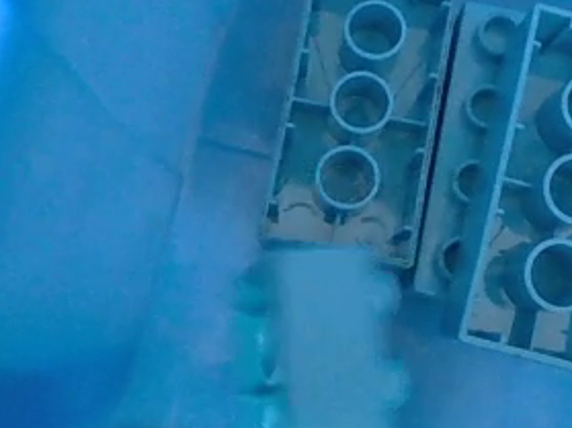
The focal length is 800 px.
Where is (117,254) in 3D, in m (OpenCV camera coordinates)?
(-0.030, 0.007, 0.146)

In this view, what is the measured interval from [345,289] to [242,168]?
0.058 meters

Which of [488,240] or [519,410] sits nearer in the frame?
[488,240]

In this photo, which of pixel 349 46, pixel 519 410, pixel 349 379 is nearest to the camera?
pixel 349 379

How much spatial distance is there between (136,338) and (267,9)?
0.271 feet

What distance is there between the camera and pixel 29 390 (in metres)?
0.117

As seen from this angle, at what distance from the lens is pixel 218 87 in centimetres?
18.8

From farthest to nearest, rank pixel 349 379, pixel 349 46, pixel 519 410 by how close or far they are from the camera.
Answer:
pixel 519 410 > pixel 349 46 > pixel 349 379

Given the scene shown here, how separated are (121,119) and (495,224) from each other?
71mm

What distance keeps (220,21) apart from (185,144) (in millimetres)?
29

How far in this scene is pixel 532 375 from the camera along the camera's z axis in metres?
0.181

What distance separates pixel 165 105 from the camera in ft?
0.500

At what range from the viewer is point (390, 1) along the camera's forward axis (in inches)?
6.64

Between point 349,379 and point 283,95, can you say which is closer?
point 349,379

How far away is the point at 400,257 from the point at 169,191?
52 mm

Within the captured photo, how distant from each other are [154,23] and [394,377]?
7.2 cm

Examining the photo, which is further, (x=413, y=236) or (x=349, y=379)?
(x=413, y=236)

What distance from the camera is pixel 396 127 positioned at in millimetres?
165

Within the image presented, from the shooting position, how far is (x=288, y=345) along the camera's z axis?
13.6cm

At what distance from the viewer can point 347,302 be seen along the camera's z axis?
0.137 m

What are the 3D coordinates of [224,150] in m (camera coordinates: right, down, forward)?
(-0.014, -0.015, 0.187)

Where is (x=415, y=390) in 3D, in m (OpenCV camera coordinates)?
(0.029, 0.039, 0.181)

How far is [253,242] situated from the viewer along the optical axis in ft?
0.606
